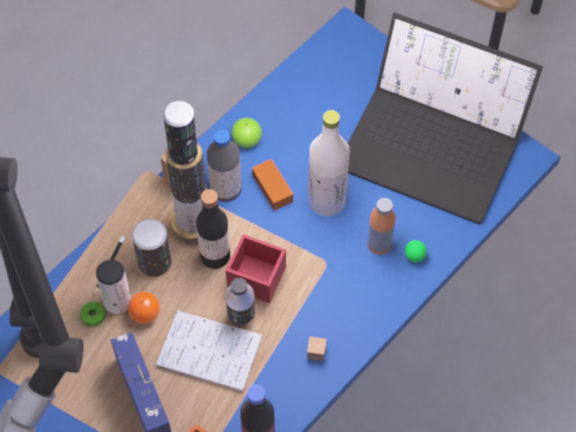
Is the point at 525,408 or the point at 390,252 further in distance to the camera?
the point at 525,408

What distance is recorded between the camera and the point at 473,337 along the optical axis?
127.65 inches

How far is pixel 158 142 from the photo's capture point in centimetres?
352.3

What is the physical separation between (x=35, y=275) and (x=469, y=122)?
3.452 ft

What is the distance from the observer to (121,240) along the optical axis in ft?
8.47

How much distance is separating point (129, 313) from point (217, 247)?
0.21 meters

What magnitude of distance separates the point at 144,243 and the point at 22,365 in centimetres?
32.6

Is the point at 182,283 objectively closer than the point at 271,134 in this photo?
Yes

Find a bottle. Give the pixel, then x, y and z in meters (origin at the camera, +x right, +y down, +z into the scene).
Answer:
(257, 411), at (-0.051, 0.333, 2.221)

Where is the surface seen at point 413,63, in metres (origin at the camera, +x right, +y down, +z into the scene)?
(0.257, -0.313, 2.676)

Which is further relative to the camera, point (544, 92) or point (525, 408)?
point (544, 92)

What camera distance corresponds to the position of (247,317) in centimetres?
246.4

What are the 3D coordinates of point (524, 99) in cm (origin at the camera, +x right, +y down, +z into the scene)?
(47.4, -23.4, 261.9)

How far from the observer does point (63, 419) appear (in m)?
2.41

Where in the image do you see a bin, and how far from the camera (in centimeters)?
(257, 266), 255.9 centimeters

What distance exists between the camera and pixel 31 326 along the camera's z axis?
7.730ft

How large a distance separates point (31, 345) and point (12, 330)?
0.07 metres

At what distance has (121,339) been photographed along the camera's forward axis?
93.95 inches

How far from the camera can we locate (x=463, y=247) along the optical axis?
2.58 m
